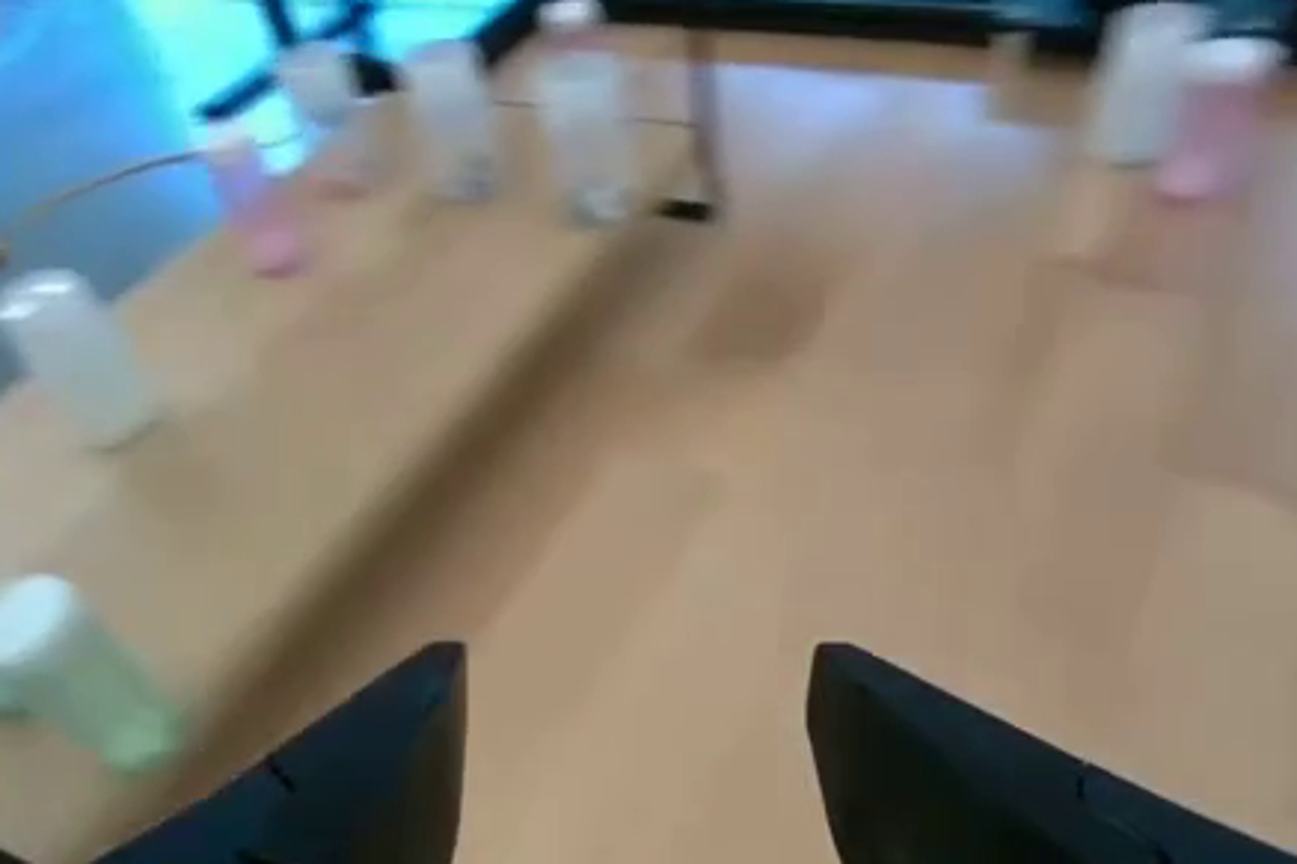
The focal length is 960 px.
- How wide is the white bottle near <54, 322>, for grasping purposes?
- 1.4 inches
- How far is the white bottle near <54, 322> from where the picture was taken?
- 13.2 inches
